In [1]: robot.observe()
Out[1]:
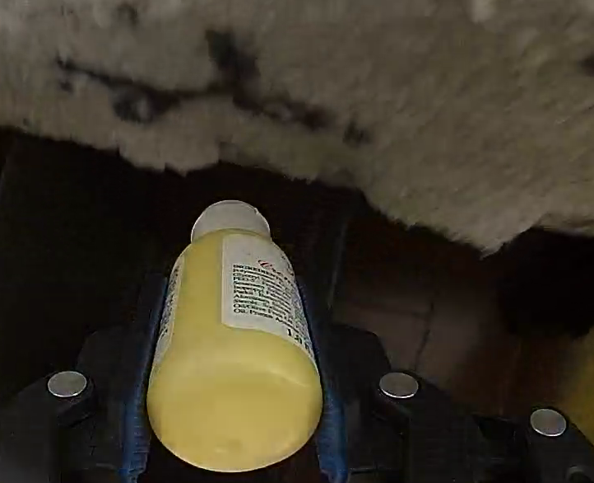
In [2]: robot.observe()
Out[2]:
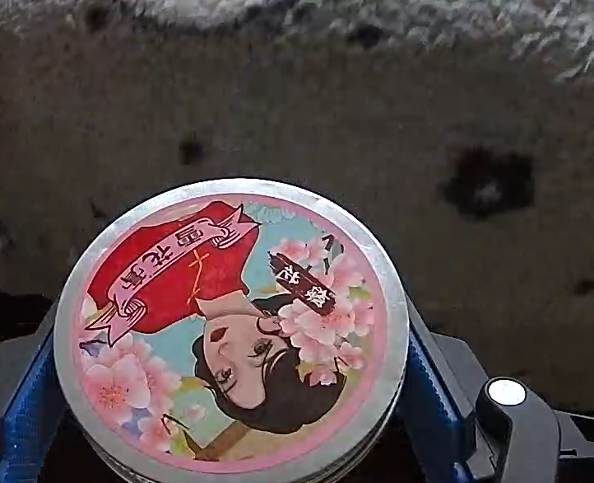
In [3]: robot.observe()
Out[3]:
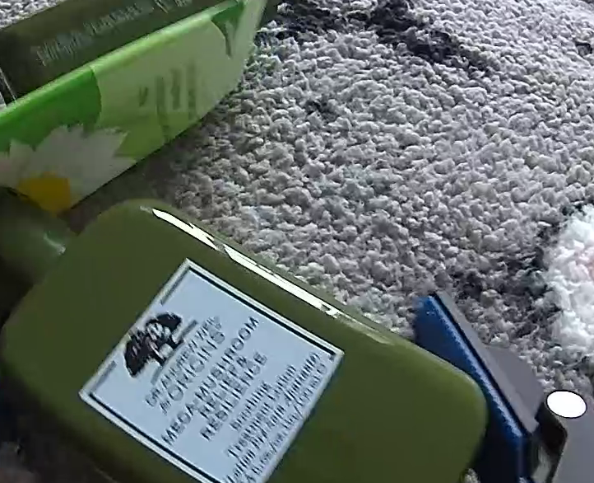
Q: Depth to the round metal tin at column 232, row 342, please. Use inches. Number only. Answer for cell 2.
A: 3.4
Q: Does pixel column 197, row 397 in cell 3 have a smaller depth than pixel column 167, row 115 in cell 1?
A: Yes.
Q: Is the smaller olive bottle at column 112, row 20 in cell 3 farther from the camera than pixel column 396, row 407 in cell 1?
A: Yes.
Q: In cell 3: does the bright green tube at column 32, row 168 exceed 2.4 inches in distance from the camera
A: Yes.
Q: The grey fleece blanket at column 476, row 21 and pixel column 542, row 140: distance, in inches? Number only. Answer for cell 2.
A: 1.7
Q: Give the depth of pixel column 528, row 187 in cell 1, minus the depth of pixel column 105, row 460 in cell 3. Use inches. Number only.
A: 2.2
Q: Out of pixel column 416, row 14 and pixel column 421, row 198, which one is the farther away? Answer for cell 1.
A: pixel column 421, row 198
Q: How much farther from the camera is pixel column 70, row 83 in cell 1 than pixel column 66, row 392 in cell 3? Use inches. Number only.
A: 2.9
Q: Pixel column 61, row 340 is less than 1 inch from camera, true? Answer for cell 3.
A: No.
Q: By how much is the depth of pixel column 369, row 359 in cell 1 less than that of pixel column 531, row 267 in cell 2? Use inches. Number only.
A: 2.9
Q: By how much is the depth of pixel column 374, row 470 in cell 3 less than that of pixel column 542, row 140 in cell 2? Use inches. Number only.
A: 2.8
